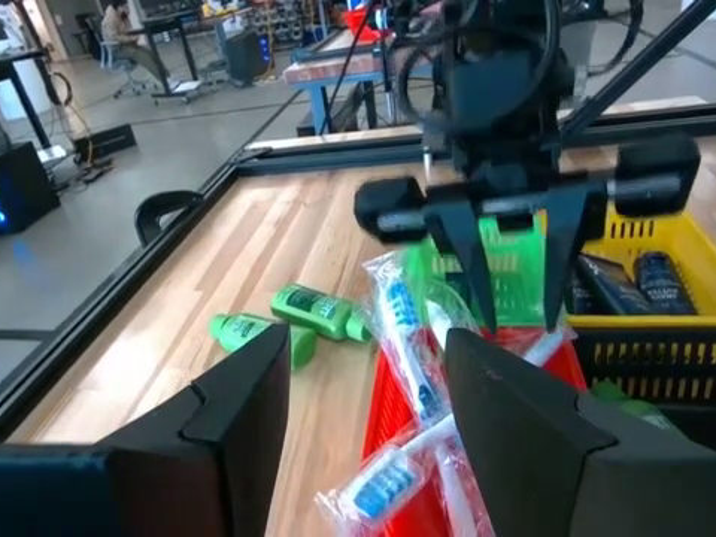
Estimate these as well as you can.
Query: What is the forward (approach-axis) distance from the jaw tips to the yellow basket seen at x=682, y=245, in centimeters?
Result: Only counting the approach direction, the yellow basket seen at x=682, y=245 is forward of the fingertip plane by 26.2 cm.
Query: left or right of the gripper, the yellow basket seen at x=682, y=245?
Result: To line up with the yellow basket seen at x=682, y=245, the gripper must shift right.
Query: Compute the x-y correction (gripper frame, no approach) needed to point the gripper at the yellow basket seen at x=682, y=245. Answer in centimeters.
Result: In gripper coordinates, pointing the fingers straight at the yellow basket seen at x=682, y=245 calls for a shift of 26.6 cm to the right and 5.2 cm down.
